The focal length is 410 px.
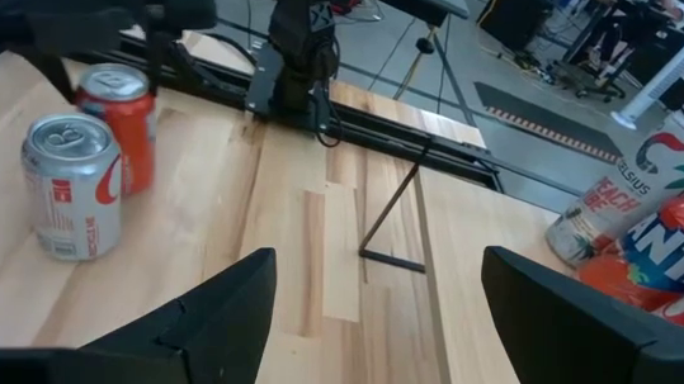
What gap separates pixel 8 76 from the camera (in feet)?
1.595

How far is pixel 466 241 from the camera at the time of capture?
35.5 cm

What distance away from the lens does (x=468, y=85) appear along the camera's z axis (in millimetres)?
3184

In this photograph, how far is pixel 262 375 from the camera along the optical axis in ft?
1.173

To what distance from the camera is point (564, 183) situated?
264.2cm

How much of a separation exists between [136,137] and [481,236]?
1.082 feet

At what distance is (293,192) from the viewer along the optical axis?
527mm

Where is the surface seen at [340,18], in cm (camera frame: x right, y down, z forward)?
(-0.8, -137.0, 324.4)

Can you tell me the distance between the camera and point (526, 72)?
12.892 feet

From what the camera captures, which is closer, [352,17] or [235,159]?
[235,159]

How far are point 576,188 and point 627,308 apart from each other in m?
2.966

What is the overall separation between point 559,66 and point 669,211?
441.5 centimetres

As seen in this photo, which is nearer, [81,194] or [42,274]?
[81,194]

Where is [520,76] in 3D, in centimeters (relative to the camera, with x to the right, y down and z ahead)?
(167.0, -107.5, 380.6)

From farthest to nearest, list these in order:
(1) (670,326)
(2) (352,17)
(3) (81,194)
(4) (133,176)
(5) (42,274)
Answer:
(2) (352,17)
(4) (133,176)
(5) (42,274)
(3) (81,194)
(1) (670,326)

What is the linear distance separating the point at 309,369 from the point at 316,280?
0.097m

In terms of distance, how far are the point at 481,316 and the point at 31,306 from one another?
1.156 feet

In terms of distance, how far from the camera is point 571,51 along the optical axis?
408.4 centimetres

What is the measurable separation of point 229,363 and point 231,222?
15.66 inches

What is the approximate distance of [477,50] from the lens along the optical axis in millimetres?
3873

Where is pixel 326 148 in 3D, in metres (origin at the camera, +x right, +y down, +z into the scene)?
(-0.022, -0.064, 0.616)

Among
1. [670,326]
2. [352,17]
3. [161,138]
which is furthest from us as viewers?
[352,17]

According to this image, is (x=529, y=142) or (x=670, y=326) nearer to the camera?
(x=670, y=326)
